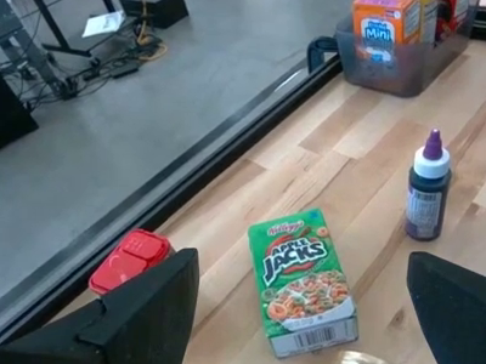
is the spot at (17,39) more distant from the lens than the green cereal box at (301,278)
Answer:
yes
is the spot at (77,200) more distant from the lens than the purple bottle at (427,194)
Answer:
yes
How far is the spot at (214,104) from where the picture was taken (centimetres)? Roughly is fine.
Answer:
Seen from the camera, the spot at (214,104) lies at a depth of 233 cm.
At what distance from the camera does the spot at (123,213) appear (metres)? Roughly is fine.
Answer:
The estimated depth of the spot at (123,213) from the camera is 1.85 m.
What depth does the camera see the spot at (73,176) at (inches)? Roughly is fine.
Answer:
In this image, the depth of the spot at (73,176) is roughly 85 in.
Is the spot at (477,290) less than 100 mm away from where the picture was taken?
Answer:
yes
